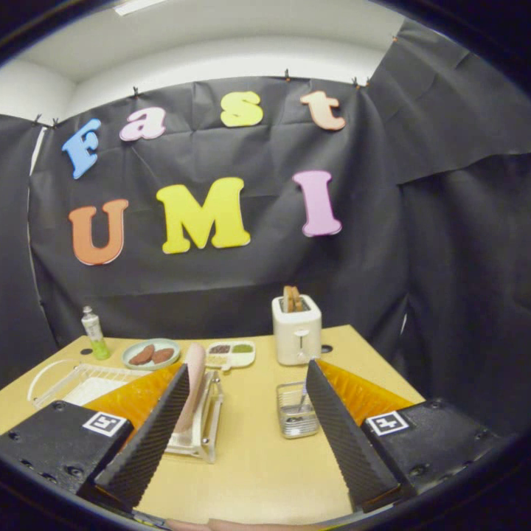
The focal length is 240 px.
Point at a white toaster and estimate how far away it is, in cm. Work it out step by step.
Position in the image: (298, 325)
Edges: (274, 331), (321, 327)
Size in the image = sqrt((321 - 274)^2 + (331 - 327)^2) = 47 px
Physical size: about 12.5 cm
Depth = focal length * physical size / size in the image = 240 * 12.5 / 47 = 63.8 cm
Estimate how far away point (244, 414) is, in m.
0.400
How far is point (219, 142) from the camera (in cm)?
84.2
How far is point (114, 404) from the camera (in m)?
0.078
